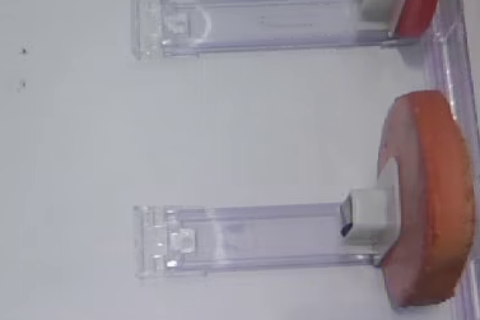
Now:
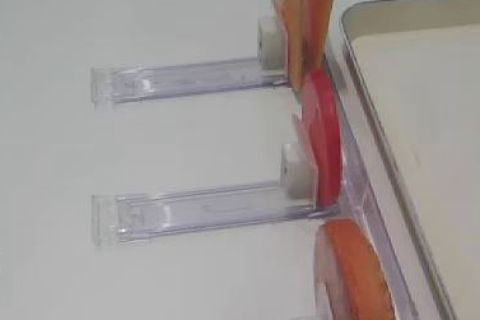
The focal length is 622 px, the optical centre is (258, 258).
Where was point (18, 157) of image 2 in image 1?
out of view
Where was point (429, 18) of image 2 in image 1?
out of view
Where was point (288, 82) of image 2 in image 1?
out of view
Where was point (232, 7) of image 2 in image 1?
out of view
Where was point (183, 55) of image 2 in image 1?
out of view
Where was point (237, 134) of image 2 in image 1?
out of view
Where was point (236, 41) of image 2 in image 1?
out of view
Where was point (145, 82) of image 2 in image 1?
out of view
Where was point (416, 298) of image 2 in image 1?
out of view
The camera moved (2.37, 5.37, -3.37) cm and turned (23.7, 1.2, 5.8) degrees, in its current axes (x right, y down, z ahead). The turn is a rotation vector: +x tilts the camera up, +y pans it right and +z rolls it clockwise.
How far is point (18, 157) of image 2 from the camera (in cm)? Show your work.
Same point in image 1: out of view, so can't triangulate
Depth by eye ≈ 44.6 cm
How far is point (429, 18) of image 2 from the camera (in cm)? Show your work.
Same point in image 1: out of view, so can't triangulate
Depth by eye ≈ 52.1 cm
